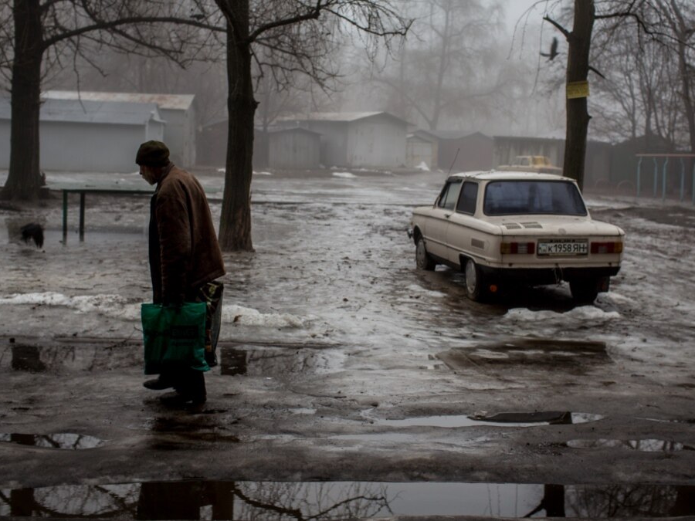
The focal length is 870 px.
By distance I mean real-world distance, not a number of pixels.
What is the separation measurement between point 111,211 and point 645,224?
13497 millimetres

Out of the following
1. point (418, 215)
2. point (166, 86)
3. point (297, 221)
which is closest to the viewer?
point (418, 215)

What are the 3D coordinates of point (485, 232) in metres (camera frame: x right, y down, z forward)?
(1.61, -0.32, 10.16)

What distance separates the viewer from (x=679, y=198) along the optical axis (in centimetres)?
3768

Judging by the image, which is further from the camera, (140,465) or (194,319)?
(194,319)

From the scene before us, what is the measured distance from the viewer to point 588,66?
14.5 metres

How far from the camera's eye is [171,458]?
458 centimetres

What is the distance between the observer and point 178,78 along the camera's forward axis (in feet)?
207

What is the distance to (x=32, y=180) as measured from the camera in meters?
22.7

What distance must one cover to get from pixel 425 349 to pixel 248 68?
687 centimetres

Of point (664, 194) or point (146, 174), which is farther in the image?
point (664, 194)

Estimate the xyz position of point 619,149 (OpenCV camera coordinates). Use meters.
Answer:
(14.52, -5.93, 46.21)

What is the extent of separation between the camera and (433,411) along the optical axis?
19.0 ft

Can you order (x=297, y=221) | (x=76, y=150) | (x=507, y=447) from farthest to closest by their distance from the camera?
(x=76, y=150), (x=297, y=221), (x=507, y=447)

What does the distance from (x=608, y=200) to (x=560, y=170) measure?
11447 millimetres

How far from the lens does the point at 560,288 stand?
39.0ft

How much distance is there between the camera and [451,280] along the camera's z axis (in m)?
12.2

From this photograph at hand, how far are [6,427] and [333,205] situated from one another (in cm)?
2102

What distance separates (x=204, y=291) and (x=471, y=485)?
2.26m

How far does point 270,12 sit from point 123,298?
22.7ft

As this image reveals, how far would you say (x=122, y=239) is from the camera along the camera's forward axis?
15485 mm

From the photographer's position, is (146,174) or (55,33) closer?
(146,174)

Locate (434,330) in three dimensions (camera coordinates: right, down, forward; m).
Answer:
(0.88, 0.71, 8.84)
